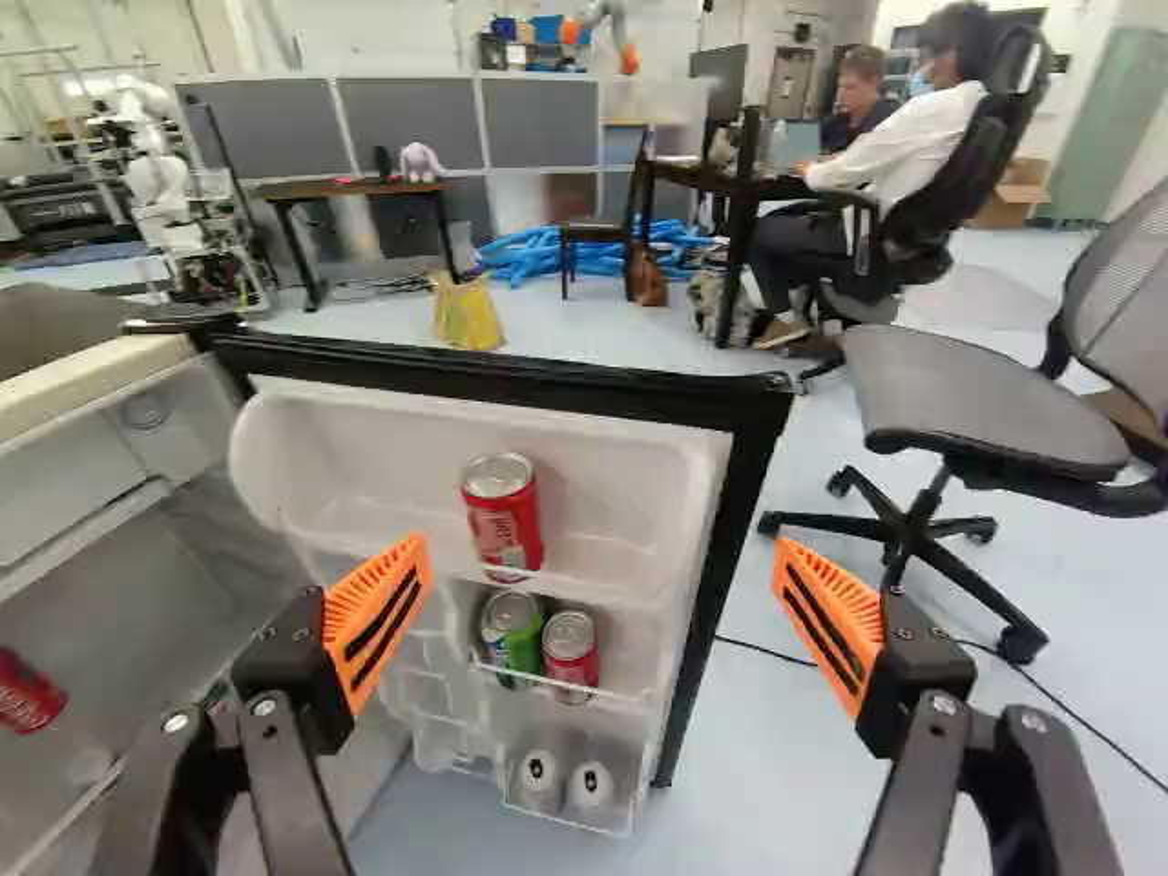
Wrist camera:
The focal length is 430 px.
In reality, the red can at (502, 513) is 5.5 cm wide.
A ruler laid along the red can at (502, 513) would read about 9.5 cm.
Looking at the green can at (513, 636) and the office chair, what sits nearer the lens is the green can.
